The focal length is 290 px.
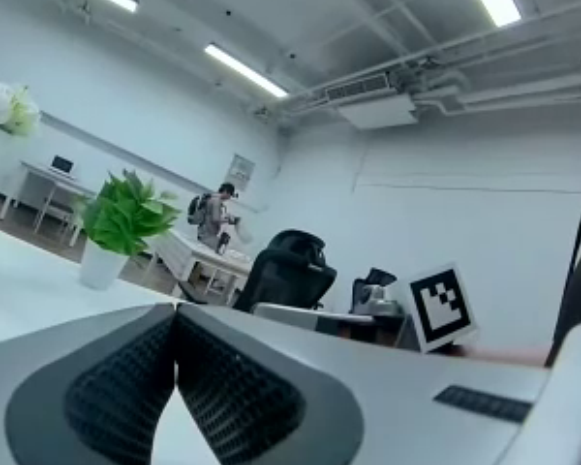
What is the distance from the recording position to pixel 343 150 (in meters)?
4.390

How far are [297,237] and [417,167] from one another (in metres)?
2.607

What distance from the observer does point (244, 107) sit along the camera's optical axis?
186.72 inches

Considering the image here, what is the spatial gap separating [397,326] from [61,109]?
455.6cm

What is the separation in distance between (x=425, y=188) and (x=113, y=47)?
4.627 m

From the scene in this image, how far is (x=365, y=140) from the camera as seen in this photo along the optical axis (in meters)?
4.172

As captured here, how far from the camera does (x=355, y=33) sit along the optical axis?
3035 mm

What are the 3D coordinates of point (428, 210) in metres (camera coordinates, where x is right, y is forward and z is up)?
(1.491, 3.300, 0.188)

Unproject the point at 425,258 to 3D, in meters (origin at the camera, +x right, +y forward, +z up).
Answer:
(1.373, 3.184, -0.294)

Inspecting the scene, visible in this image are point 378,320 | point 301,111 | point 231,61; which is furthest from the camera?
point 301,111

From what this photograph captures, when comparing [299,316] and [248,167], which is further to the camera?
[248,167]

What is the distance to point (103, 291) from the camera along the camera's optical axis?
0.583 meters

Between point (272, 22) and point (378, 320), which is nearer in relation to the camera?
point (378, 320)

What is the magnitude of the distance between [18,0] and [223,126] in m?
3.997

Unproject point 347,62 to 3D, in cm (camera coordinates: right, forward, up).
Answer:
(87.9, 358.7, 212.9)

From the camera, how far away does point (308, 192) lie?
4.598 m

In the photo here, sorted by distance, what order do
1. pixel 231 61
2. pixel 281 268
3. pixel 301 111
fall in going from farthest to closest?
pixel 301 111 → pixel 231 61 → pixel 281 268

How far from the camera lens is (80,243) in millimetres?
3115

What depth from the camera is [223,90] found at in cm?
441.4

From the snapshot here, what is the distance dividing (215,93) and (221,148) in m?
0.935

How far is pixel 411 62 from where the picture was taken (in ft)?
9.812

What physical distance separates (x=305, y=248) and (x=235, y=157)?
371.0 centimetres
